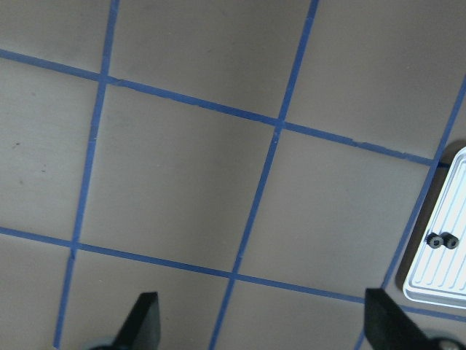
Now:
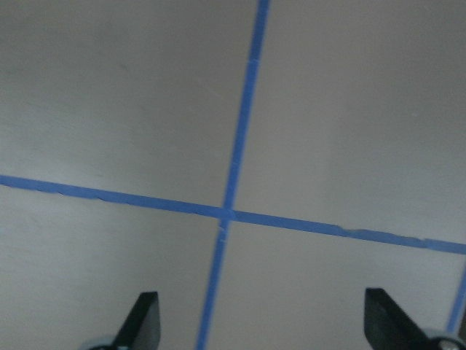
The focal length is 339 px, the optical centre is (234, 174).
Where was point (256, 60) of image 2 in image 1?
[314, 20]
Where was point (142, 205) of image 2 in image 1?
[225, 112]
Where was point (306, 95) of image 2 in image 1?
[343, 48]
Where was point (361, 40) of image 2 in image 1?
[383, 14]
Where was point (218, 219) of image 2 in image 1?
[275, 127]
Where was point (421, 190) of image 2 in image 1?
[407, 120]
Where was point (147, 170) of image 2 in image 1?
[232, 88]
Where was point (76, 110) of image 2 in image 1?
[190, 41]
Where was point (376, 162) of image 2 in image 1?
[381, 98]
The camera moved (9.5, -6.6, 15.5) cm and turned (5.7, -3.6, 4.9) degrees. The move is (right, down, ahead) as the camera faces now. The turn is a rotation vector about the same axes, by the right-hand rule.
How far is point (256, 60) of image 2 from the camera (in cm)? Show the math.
In image 1: (314, 20)
Lens distortion: small
Without the rotation = (314, 20) rotated by (-5.7, 3.6, -4.9) degrees = (321, 50)
Parallax in x = 321 - 256 = 65 px
Pixels from centre = 321 - 234 = 87 px
Depth = (focal length * move right - pixels from centre * move ahead) / parallax = (339 * 9.5 - 87 * 15.5) / 65 = (3220.5 - 1348.5) / 65 = 1872 / 65 = 28.8 cm
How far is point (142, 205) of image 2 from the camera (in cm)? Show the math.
In image 1: (225, 112)
Lens distortion: small
Without the rotation = (225, 112) rotated by (-5.7, 3.6, -4.9) degrees = (243, 146)
Parallax in x = 243 - 142 = 101 px
Pixels from centre = 243 - 234 = 9 px
Depth = (focal length * move right - pixels from centre * move ahead) / parallax = (339 * 9.5 - 9 * 15.5) / 101 = (3220.5 - 139.5) / 101 = 3081 / 101 = 30.5 cm
